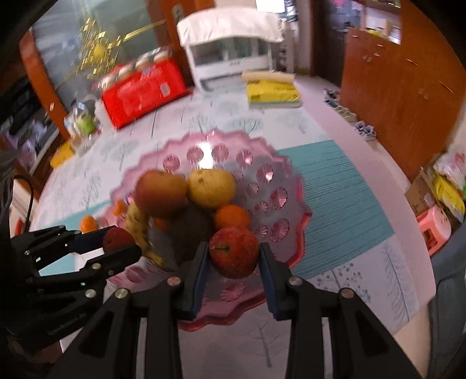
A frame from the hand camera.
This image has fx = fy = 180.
Taking x as the pixel column, increasing rightward, which object would argmin over x return: the yellow tissue pack near x=262, y=91 or the red packet near x=159, y=84? Answer in JSON. -> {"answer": "the red packet"}
If both were identical tools, which would look smaller to this wrist camera, the red packet near x=159, y=84 or the yellow fruit near x=211, y=188? Answer in JSON. -> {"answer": "the red packet"}
Which of the red packet near x=159, y=84 or the yellow tissue pack near x=262, y=91 would leave more free room in a box after being packed? Answer in JSON. -> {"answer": "the yellow tissue pack"}
In a smallest-to-largest lineup, would putting the yellow fruit near x=211, y=188 after the red packet near x=159, y=84 be a mistake? Answer in JSON. -> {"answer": "yes"}
If a fog effect that thickens with distance were added to this image, which of the yellow tissue pack near x=262, y=91 or the yellow fruit near x=211, y=188 would look more washed out? Answer in JSON. -> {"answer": "the yellow tissue pack"}
Suppose a robot drags the red packet near x=159, y=84 a little to the right. Relative to the image, is that toward the centre or away from the centre? Answer in JSON. -> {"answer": "toward the centre"}
